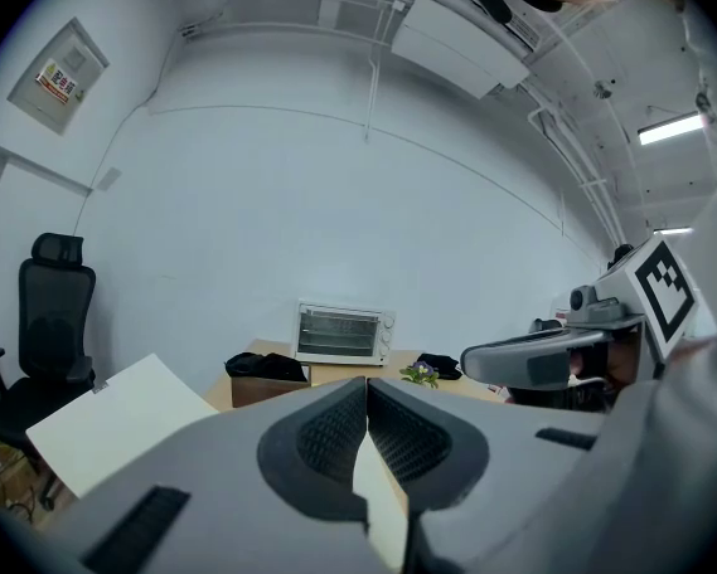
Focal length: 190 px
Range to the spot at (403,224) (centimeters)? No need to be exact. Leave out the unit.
109

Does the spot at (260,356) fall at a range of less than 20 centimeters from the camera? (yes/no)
No

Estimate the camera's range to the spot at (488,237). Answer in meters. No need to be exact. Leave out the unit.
1.27

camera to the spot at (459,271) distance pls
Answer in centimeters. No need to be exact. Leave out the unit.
121

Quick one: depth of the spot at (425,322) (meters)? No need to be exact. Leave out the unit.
1.15

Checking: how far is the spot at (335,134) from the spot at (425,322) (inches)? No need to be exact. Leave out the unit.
51

